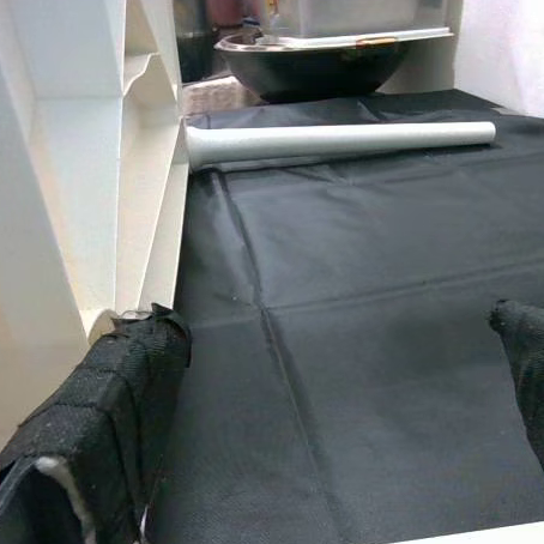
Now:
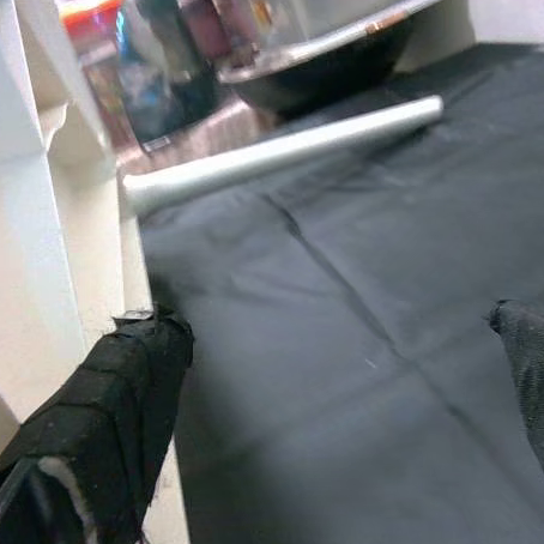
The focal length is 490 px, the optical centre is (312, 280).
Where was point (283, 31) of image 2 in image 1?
[285, 20]
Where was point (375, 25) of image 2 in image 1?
[364, 41]
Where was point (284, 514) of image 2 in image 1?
hidden
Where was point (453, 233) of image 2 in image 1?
[364, 229]
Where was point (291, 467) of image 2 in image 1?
hidden
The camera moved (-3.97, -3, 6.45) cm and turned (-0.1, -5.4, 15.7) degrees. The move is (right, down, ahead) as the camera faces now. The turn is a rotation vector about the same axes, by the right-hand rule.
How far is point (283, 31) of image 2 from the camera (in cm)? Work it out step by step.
In image 1: (285, 20)
Lens distortion: small
Corrected for the turn = (285, 20) rotated by (0.1, 5.4, -15.7) degrees = (262, 32)
Disparity in x = 262 − 283 = -21 px
Pixels from centre = 262 − 312 = -50 px
Depth = (focal length × move right − pixels from centre × move ahead) ÷ disparity = (490 × (-3.97) − (-50) × 6.45) ÷ (-21) = (-1945.3 − (-322.5)) ÷ (-21) = -1622.8 ÷ (-21) = 77.3 cm
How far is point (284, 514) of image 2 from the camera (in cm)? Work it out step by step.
In image 1: hidden, so can't triangulate
Depth ≈ 24.7 cm
